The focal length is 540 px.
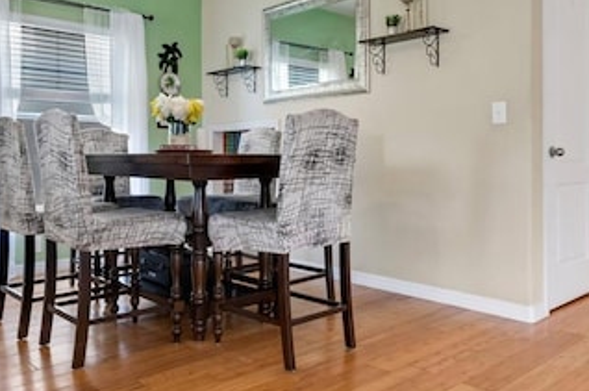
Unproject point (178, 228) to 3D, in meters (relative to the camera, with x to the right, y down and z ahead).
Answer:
(-0.55, 0.15, 2.54)

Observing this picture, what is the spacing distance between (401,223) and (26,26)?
3142 mm

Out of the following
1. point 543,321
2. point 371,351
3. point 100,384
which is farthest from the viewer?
point 543,321

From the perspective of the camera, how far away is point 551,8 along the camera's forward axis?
3038mm

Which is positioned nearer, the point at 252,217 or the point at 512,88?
the point at 252,217

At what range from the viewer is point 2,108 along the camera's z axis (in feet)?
12.7

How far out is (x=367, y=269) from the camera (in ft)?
12.4

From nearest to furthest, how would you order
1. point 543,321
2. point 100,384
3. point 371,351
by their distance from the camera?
point 100,384 < point 371,351 < point 543,321

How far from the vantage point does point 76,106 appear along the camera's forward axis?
4.27 metres

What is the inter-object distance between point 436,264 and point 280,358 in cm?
136

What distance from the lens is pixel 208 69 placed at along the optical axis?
5.00 m

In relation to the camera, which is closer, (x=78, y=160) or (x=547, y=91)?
(x=78, y=160)

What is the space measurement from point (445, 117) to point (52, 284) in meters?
2.35

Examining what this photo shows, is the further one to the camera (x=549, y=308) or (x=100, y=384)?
(x=549, y=308)

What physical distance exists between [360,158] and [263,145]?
0.74m

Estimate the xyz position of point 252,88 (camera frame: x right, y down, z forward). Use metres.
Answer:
(-0.37, -0.96, 4.66)

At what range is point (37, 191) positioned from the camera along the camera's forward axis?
10.7 feet

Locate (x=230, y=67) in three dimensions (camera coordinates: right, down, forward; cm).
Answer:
(-58, -116, 472)

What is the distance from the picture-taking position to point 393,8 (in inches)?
137

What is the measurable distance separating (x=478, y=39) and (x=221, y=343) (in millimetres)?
2183

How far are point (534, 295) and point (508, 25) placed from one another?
1476 mm

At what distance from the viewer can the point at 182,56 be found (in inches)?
192

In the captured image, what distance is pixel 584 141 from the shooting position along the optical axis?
3405 millimetres
